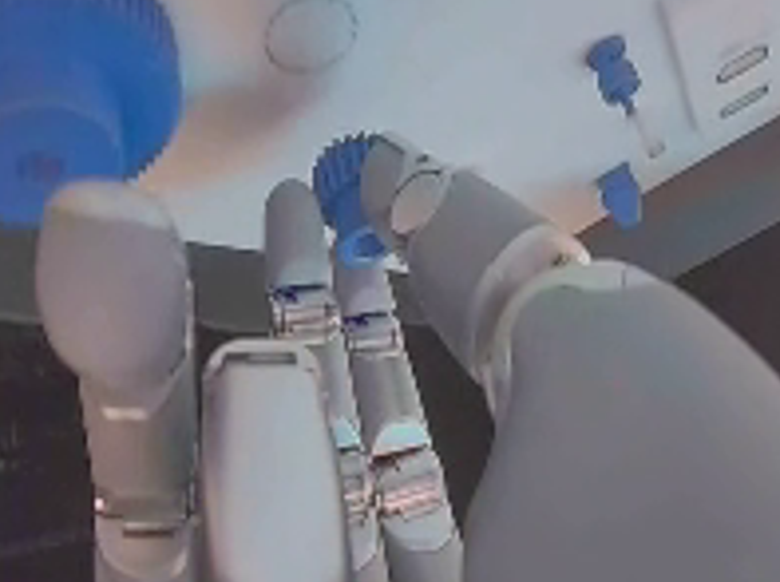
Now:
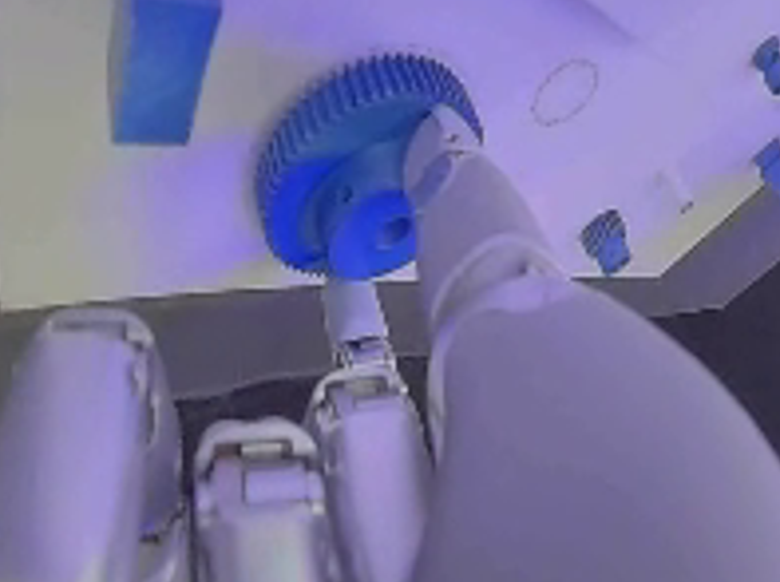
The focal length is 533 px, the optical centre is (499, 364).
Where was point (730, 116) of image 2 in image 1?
[558, 120]
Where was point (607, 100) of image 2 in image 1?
[373, 59]
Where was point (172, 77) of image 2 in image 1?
moved
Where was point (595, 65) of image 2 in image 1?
[346, 6]
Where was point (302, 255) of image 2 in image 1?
out of view
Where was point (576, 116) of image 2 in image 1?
[328, 71]
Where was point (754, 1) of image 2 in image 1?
out of view
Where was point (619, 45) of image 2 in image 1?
out of view
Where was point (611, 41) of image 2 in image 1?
out of view
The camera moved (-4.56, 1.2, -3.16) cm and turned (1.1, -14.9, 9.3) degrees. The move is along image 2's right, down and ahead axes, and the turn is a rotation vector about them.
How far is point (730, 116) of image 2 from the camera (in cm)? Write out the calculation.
Same point in image 1: (558, 120)
Lens distortion: too large to triangulate
Depth ≈ 22.9 cm
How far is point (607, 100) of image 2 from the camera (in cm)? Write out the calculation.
Same point in image 1: (373, 59)
Lens distortion: too large to triangulate
Depth ≈ 17.2 cm
